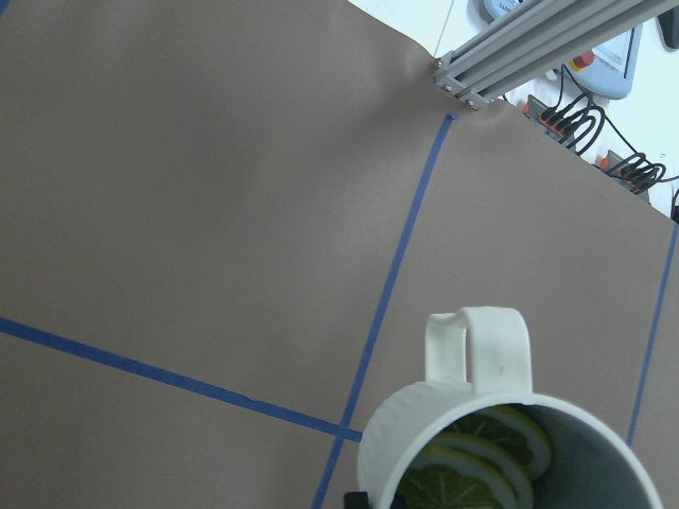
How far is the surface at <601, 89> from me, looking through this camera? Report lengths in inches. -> Around 29.9 in.
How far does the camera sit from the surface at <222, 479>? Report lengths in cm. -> Around 41.6 cm.
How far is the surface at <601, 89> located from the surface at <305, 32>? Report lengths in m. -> Around 0.520 m.
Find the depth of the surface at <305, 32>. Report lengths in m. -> Around 0.478 m.
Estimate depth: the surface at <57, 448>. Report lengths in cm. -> Around 36.9 cm.
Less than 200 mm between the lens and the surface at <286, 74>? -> No.
